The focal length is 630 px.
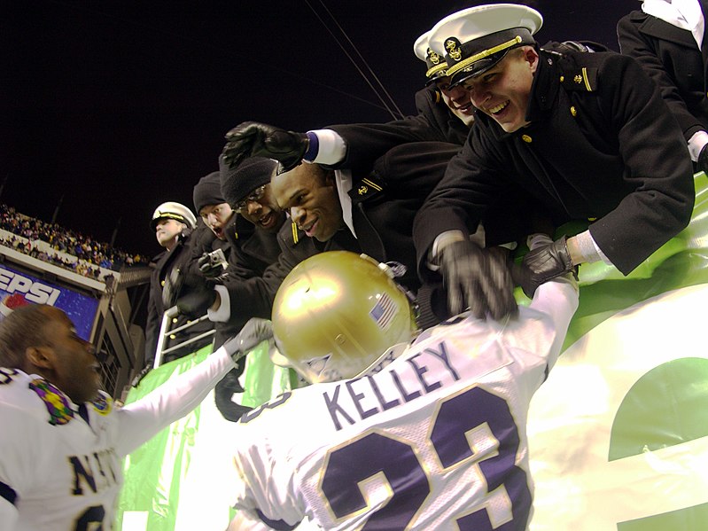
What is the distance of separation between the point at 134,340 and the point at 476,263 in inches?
451

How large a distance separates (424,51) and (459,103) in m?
0.32

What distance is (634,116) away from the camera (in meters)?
1.29

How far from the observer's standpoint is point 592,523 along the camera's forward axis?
1288mm

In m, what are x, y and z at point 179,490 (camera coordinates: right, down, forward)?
(-0.67, 0.87, 2.42)

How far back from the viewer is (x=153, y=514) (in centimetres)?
247

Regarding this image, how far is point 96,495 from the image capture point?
4.55 feet

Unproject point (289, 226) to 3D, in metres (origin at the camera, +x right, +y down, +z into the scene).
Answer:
(-0.22, -0.13, 2.12)

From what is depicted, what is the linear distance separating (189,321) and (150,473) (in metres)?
0.89

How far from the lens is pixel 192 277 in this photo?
6.36 feet

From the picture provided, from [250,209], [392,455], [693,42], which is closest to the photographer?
[392,455]

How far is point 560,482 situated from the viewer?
1.37m

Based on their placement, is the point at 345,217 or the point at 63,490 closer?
the point at 63,490

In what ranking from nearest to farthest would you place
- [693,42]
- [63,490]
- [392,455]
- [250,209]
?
[392,455] < [63,490] < [693,42] < [250,209]

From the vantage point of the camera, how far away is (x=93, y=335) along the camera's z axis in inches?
376

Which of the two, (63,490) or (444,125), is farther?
(444,125)

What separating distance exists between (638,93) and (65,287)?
9.80 metres

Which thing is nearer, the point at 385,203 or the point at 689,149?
the point at 689,149

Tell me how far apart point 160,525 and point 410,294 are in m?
1.64

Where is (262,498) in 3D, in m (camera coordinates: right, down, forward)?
(-0.16, 0.42, 1.12)

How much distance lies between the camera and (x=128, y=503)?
257 centimetres

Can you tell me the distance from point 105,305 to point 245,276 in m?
8.22

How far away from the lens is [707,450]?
1211mm
